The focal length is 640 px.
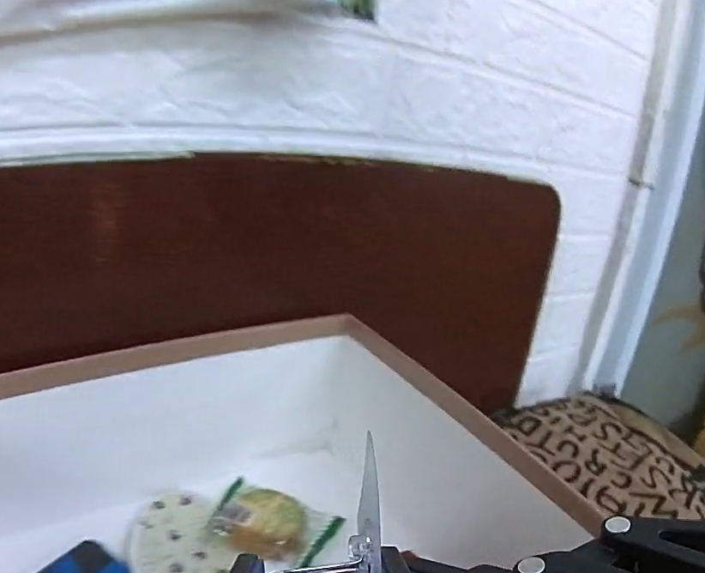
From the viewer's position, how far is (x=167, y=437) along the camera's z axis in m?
0.40

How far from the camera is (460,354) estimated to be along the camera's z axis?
56.2 centimetres

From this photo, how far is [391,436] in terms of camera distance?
43.3 centimetres

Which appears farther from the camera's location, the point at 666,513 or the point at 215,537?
the point at 666,513

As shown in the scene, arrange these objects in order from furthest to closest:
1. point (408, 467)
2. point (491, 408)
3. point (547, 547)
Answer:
point (491, 408) > point (408, 467) > point (547, 547)

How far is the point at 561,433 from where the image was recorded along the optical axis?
0.59 meters

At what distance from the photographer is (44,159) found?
0.31 metres

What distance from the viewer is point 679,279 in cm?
89.5

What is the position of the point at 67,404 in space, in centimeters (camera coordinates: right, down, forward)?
(-16.9, 6.5, 34.8)

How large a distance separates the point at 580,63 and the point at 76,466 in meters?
0.59

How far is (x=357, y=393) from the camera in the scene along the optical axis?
461 mm

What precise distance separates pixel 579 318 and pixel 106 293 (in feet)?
1.98

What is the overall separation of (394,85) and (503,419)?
0.33 metres

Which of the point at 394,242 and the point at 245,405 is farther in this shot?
the point at 394,242

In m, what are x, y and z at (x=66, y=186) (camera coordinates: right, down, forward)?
(-0.154, -0.060, 0.324)

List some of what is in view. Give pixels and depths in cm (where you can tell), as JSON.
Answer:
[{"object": "letter-printed cover", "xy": [615, 452], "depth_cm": 57.6}, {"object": "green snack packet", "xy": [263, 516], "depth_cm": 38.9}, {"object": "patterned insole", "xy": [169, 529], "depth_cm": 37.9}, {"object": "clear plastic wall hook", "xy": [370, 521]}, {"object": "open brown cardboard box", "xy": [160, 358], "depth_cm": 37.9}]

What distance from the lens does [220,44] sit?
0.39 metres

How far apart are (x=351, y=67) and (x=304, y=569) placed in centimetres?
34.5
